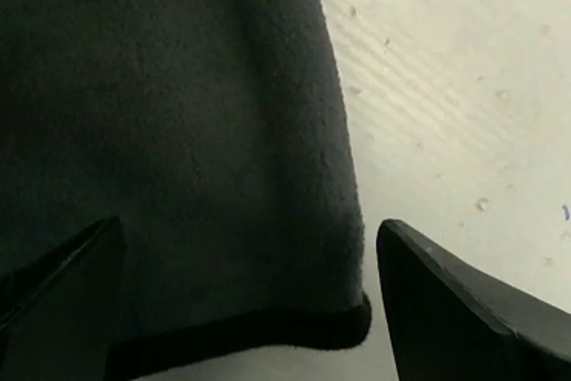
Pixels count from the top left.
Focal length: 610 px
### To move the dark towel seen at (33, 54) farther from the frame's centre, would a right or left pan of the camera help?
right

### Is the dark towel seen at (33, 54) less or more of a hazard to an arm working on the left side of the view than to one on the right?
more

